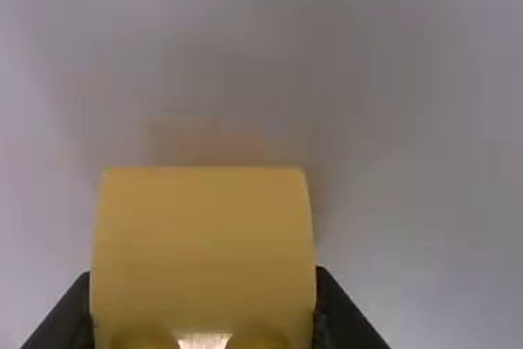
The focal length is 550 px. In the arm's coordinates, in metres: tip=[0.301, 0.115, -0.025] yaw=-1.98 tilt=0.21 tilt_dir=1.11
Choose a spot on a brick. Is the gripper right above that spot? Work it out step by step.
Brick: pixel (203, 248)
Going straight down, the gripper lands at: (206, 300)
Error right in the image ≈ 0.001 m
Error up in the image ≈ 0.019 m
Image right, in the arm's axes = (cos(yaw), sin(yaw)) = (cos(-1.98), sin(-1.98)) = (-0.398, -0.917)
Image up, in the arm's axes = (-sin(yaw), cos(yaw)) = (0.917, -0.398)
Move = error right × image right + error up × image up = 0.001 × (-0.398, -0.917) + 0.019 × (0.917, -0.398) = (0.017, -0.008) m
Goal = tip + move = (0.301, 0.115) + (0.017, -0.008) = (0.318, 0.107) m
Length of the move = √(0.017² + (-0.008)²) = 0.019 m
Lined up (within 0.02 m)? 0.019 < 0.02, so yes
